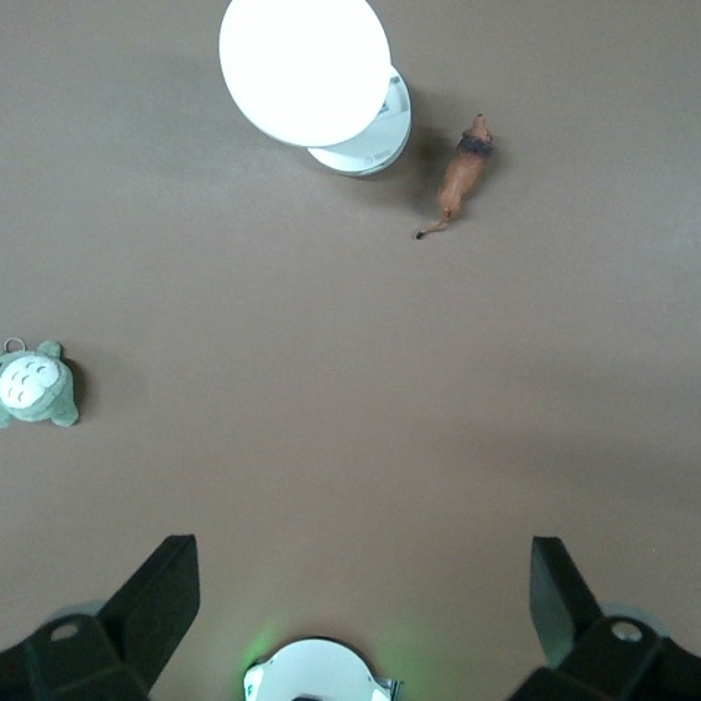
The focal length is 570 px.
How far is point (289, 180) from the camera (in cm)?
61.6
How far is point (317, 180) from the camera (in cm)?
61.5
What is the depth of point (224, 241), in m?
0.63
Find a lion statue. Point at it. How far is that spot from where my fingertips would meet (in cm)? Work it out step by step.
Where the fingertips would meet: at (364, 570), depth ≈ 16.4 cm
Lion statue: at (460, 174), depth ≈ 55.3 cm
Forward = object depth − fingertip depth = 55.3 − 16.4 = 38.9 cm
Right of the fingertips ≈ 6.9 cm
Down from the fingertips ≈ -24.0 cm
Total distance = √(forward² + right² + down²) = √(38.9² + 6.9² + (-24.0)²) = 46.2 cm
